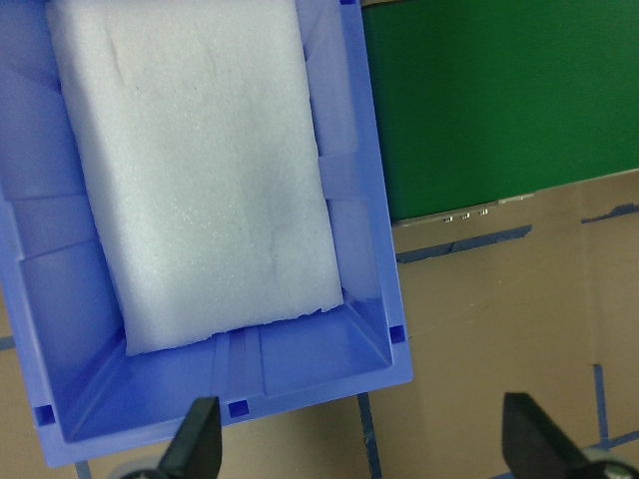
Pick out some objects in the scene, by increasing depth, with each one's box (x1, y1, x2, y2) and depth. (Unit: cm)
- blue plastic bin: [0, 0, 412, 466], 27.3 cm
- green board: [363, 0, 639, 221], 33.2 cm
- white foam sheet: [47, 0, 342, 354], 33.7 cm

